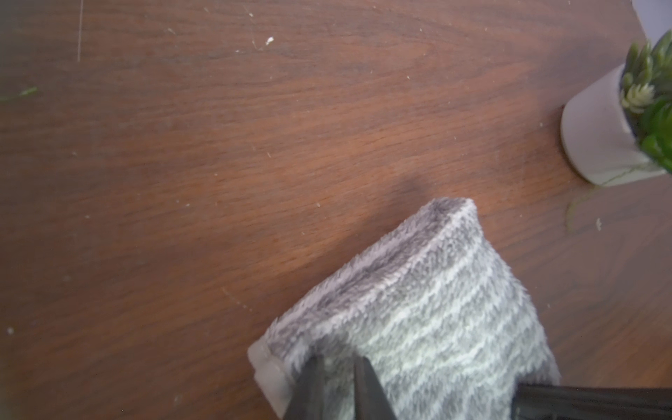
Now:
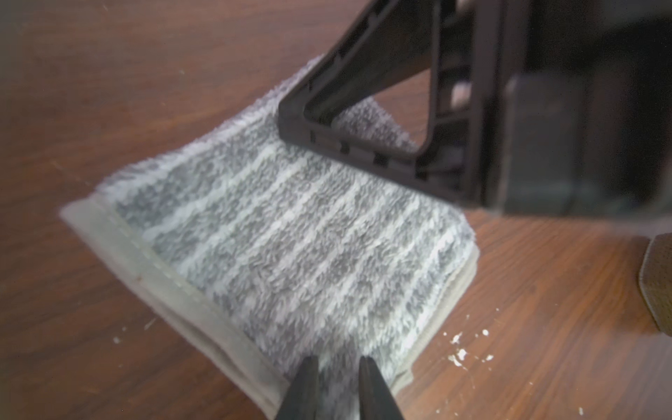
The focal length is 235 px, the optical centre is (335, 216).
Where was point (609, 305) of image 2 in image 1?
out of view
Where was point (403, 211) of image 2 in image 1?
[504, 338]
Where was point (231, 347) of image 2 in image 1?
out of view
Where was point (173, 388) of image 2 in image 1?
out of view
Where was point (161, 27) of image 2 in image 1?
[305, 154]
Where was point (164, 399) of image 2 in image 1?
out of view
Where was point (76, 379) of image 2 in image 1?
out of view
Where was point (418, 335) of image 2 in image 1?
out of view
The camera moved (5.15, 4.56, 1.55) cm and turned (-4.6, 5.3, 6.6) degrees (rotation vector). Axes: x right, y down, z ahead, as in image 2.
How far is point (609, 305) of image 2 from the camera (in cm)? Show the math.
Same point in image 1: out of view, so can't triangulate
Estimated depth ≈ 21.6 cm
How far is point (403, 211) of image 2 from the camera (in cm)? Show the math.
Same point in image 1: (504, 338)
Lens distortion: small, but non-square pixels can throw off triangulation
Estimated depth ≈ 13.1 cm
